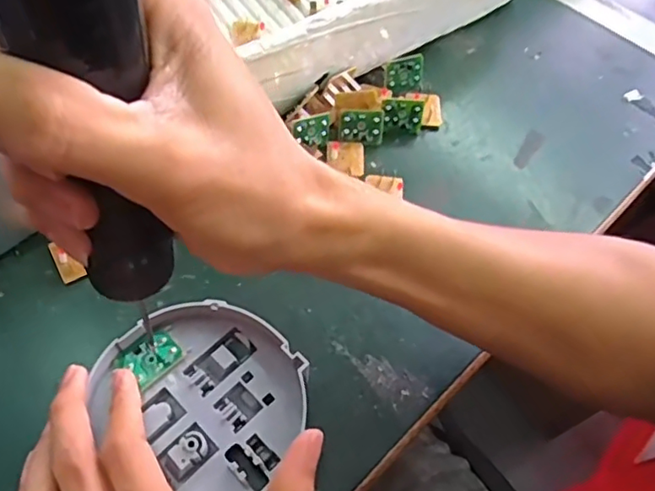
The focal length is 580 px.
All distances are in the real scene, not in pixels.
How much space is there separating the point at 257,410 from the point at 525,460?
84.9 centimetres

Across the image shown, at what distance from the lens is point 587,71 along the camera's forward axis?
45.2cm

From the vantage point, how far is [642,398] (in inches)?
10.34

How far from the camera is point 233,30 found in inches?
16.16

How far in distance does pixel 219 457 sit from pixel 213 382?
0.123 feet

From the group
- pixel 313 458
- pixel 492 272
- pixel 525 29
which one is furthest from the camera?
pixel 525 29

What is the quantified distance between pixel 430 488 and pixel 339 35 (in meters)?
0.374

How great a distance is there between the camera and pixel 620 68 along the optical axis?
45.4cm

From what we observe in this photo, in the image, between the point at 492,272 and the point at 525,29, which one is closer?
the point at 492,272

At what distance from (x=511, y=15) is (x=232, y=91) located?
15.58 inches

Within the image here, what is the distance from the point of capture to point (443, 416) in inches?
22.45

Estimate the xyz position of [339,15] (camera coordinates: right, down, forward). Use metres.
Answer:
(0.007, -0.140, 0.351)

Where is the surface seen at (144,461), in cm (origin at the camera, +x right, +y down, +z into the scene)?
(-7.7, 9.1, 24.2)

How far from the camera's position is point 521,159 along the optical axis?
0.415 m

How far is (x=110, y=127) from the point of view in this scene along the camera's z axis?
0.452 feet

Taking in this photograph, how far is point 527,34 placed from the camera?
473 mm

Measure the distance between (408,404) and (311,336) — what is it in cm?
6.3

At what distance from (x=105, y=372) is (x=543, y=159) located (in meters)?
0.317

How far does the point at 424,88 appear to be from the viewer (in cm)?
43.4

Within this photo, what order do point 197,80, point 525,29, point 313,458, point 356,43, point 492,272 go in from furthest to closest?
point 525,29, point 356,43, point 313,458, point 492,272, point 197,80

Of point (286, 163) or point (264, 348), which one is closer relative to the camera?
point (286, 163)

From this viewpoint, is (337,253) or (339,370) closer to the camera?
(337,253)

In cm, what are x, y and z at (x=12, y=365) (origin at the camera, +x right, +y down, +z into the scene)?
(-16.6, 6.3, 29.8)
